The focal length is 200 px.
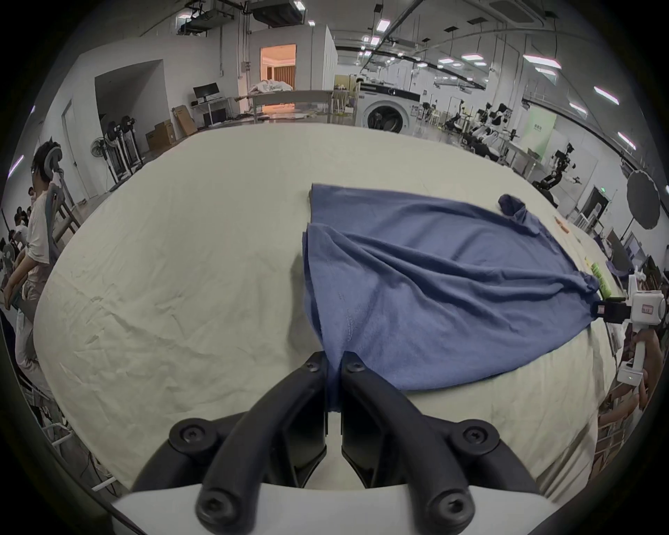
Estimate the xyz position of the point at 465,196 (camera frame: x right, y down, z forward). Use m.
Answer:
(0.320, -0.176, 0.397)

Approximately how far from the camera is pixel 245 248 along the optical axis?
0.236 meters

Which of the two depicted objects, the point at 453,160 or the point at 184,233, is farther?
the point at 453,160

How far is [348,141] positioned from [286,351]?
2.120 feet

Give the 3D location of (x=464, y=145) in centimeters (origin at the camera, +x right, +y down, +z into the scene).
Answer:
(348.7, -329.1, 389.6)

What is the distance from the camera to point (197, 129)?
3431 millimetres

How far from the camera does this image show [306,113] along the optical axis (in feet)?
13.885

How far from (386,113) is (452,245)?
6.576 feet

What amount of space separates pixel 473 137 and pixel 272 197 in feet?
19.086

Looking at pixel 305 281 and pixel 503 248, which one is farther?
pixel 503 248

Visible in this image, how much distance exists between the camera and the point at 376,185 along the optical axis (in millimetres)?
366

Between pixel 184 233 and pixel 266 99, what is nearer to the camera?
pixel 184 233

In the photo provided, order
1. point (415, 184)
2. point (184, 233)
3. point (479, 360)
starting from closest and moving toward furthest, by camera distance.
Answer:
point (479, 360)
point (184, 233)
point (415, 184)

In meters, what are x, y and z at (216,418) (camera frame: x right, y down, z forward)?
(-0.100, 0.127, 0.114)

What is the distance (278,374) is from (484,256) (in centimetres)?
32.5

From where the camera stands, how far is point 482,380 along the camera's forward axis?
0.145 metres

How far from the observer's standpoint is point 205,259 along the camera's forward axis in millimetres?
217

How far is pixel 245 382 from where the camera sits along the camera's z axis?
139mm

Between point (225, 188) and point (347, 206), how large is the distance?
0.244 meters

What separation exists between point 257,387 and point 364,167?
0.462m

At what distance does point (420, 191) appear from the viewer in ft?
1.222

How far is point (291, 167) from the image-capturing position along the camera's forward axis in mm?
399

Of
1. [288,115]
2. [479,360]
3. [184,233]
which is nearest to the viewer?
[479,360]
